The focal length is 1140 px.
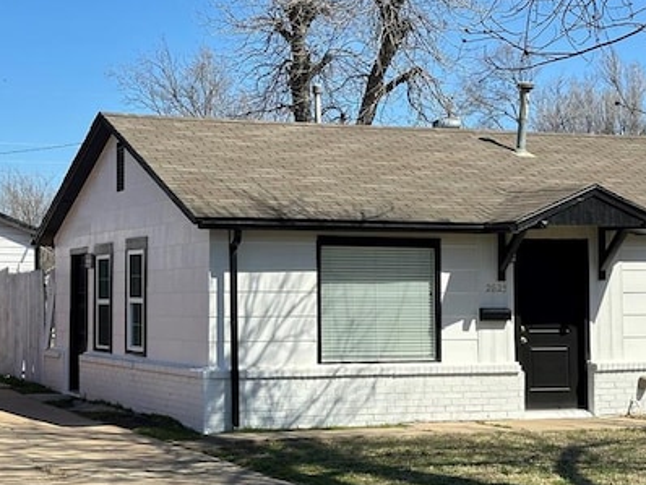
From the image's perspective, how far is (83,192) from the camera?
18885 millimetres

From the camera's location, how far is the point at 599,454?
38.6 feet

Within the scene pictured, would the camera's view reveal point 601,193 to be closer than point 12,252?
Yes

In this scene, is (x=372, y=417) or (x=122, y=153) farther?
(x=122, y=153)

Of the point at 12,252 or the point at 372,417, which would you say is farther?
the point at 12,252

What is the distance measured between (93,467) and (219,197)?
4.11 m

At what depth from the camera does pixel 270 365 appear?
45.5 feet

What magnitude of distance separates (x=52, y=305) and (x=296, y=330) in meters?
7.37

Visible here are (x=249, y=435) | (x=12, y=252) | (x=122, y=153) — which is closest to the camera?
(x=249, y=435)

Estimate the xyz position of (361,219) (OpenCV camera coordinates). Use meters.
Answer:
(0.46, -0.27, 13.84)

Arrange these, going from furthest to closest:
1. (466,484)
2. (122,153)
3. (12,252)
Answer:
(12,252), (122,153), (466,484)

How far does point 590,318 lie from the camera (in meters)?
15.5

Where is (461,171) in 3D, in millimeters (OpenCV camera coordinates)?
(1988, -1027, 16577)

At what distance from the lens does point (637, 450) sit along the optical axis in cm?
1217

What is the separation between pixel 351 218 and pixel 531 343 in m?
3.32

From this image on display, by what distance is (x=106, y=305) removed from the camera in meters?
17.5

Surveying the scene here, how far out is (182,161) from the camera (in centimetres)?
1508

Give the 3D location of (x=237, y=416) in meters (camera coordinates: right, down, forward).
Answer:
(-1.02, 2.08, 13.62)

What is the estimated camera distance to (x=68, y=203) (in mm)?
19516

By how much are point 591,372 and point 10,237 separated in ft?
42.9

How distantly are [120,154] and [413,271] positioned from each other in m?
5.05

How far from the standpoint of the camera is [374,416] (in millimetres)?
14237

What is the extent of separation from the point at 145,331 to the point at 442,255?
4.26 m
